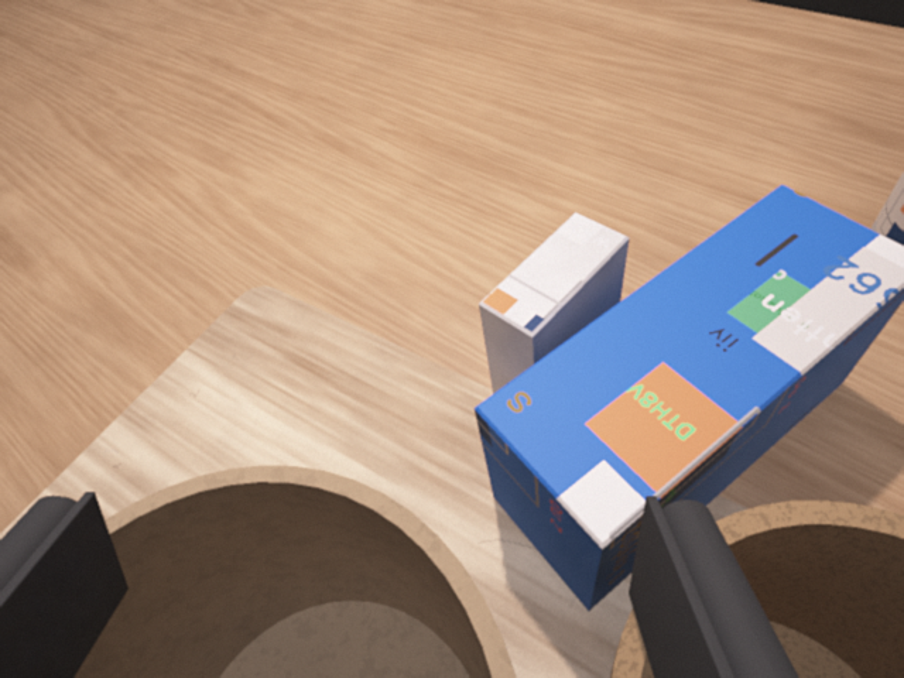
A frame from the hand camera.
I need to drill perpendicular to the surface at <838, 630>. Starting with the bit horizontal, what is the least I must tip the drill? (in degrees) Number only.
2
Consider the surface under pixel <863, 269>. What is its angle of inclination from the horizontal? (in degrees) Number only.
0
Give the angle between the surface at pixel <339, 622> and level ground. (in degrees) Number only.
0
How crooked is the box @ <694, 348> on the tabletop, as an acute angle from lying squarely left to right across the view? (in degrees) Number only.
36
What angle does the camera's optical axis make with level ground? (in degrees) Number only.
53
